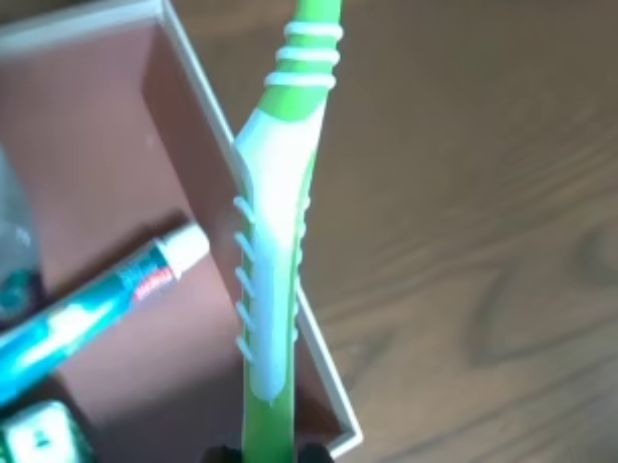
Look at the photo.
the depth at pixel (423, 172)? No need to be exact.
Looks like 39 centimetres.

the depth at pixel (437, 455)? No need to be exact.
Looks like 36 centimetres.

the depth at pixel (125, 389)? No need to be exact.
Looks like 31 centimetres.

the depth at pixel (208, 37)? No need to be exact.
Looks like 36 centimetres.

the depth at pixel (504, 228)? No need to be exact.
Looks like 40 centimetres.

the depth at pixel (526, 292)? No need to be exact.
Looks like 40 centimetres.

